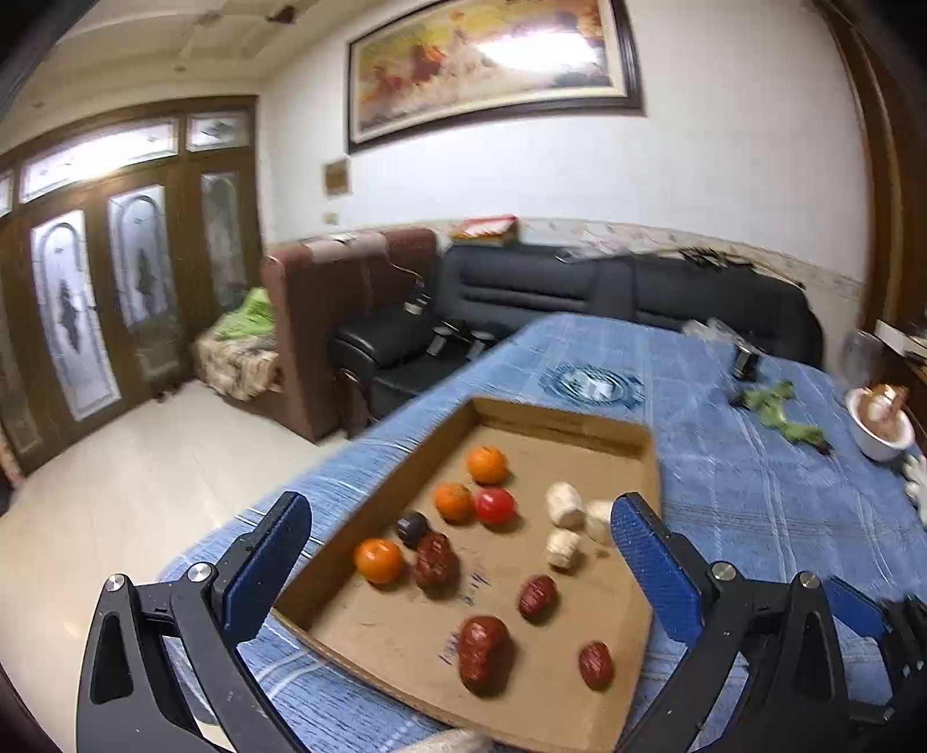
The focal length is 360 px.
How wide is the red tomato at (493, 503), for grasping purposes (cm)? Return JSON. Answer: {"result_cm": 3.1}
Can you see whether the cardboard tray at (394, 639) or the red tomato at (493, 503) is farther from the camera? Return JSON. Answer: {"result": "red tomato"}
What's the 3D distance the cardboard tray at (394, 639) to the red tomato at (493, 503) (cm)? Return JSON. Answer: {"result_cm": 12.7}
